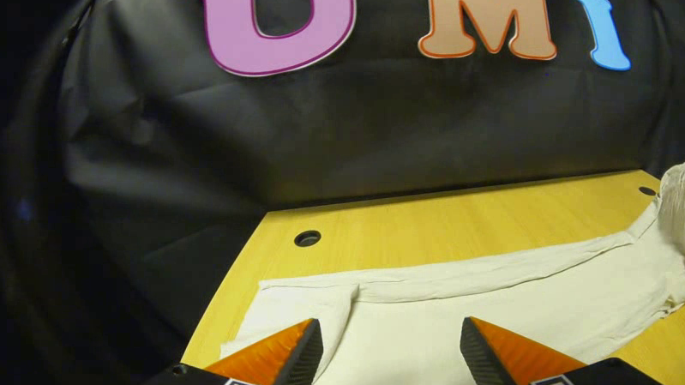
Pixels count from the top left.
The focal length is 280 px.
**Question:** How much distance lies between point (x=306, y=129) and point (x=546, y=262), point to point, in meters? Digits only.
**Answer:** 0.459

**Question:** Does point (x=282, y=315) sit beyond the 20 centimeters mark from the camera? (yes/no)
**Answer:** yes

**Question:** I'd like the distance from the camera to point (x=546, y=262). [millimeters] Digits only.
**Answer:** 288

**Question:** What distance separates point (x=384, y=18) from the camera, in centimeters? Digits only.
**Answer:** 36.7

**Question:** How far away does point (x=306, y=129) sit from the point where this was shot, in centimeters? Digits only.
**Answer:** 48.1

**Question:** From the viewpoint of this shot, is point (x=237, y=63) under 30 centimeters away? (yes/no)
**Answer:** no

